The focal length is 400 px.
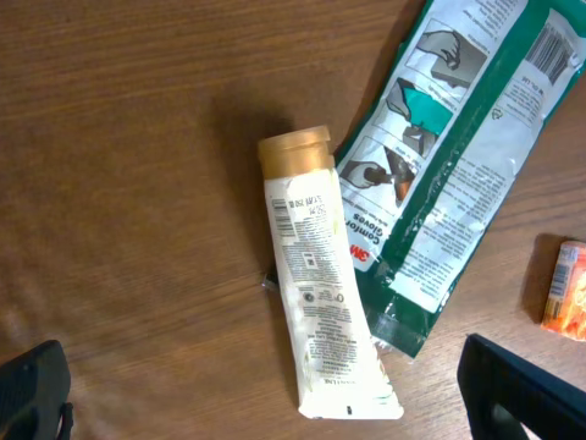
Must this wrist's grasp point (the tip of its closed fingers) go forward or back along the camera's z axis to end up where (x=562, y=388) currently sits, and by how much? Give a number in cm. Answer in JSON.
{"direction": "back", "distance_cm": 2.0}

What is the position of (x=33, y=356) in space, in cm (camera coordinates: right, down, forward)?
(-5.4, 2.8, 7.8)

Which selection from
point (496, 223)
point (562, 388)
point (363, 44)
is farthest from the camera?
point (496, 223)

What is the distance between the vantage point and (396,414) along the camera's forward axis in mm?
286

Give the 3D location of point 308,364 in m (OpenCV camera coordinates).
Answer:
(0.010, 0.103, 0.283)

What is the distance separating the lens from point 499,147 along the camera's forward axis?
31.2 cm

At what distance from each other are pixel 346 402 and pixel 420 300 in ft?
0.31

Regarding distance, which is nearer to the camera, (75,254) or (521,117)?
(75,254)

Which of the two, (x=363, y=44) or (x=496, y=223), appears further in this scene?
(x=496, y=223)

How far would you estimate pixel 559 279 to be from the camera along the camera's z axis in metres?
0.34

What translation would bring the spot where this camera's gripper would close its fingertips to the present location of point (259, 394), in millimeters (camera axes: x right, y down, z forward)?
(-19, 100, 207)

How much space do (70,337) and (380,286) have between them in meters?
0.23

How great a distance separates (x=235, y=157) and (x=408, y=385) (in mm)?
231

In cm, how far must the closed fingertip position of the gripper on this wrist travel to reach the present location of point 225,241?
19.5

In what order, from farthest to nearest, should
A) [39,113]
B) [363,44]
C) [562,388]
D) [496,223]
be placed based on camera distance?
1. [496,223]
2. [363,44]
3. [39,113]
4. [562,388]

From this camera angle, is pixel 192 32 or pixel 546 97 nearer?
pixel 192 32

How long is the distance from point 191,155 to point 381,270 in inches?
6.41

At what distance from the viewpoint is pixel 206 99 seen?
27.3 cm

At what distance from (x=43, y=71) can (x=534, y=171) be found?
14.81 inches

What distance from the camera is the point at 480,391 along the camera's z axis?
8.9 cm

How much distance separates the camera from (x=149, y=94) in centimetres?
26.4

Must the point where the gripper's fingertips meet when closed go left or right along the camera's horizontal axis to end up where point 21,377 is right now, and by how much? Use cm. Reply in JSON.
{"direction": "left", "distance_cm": 4.6}

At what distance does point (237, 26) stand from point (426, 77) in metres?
0.14

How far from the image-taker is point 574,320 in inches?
13.05

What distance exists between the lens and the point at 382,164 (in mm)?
290

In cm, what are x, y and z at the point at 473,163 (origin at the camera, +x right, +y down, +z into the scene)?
(13.6, -4.3, 30.9)

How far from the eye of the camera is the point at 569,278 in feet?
1.08
